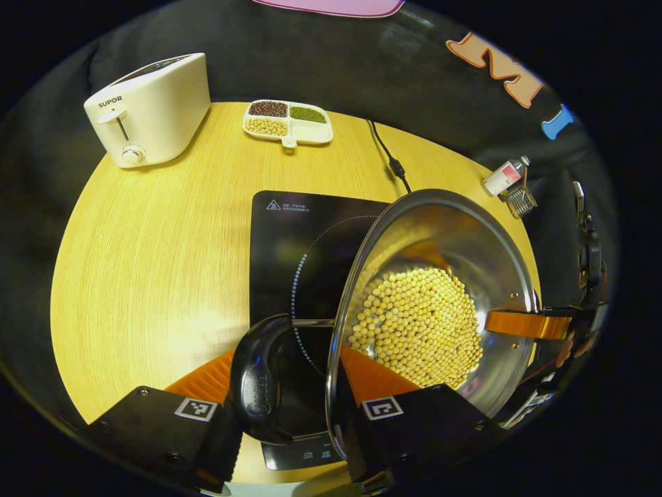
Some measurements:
Question: Looking at this photo, is pixel (177, 231) or pixel (269, 112) farther from where the picture was taken? Answer in a sentence.
Answer: Between pixel (269, 112) and pixel (177, 231), the one that lies farther from the camera is pixel (269, 112).

Question: depth from camera for pixel (198, 95)
Answer in a sentence.
Answer: By my estimate, pixel (198, 95) is 20.0 cm from the camera.

Question: nearer the camera? pixel (335, 394) or pixel (412, 346)
Answer in a sentence.
Answer: When pixel (335, 394) and pixel (412, 346) are compared by distance to the camera, the closer is pixel (335, 394).

Question: So how far away from us is pixel (438, 203) in this picture? Answer in a sentence.
Answer: The range from the camera to pixel (438, 203) is 16.3 cm.

Question: How far back from the lens is pixel (269, 209)? Answer in a sentence.
Answer: Along the camera's viewing axis, pixel (269, 209) is 20.5 cm out.

Question: Report the point-to-point distance between pixel (269, 209) and pixel (335, 394). Answer in a sentence.
Answer: The distance of pixel (269, 209) from pixel (335, 394) is about 18.4 cm.

Question: Measure pixel (198, 95) to pixel (269, 112), straight line. Answer in a sentence.
Answer: distance from pixel (198, 95) to pixel (269, 112) is roughly 13.6 cm

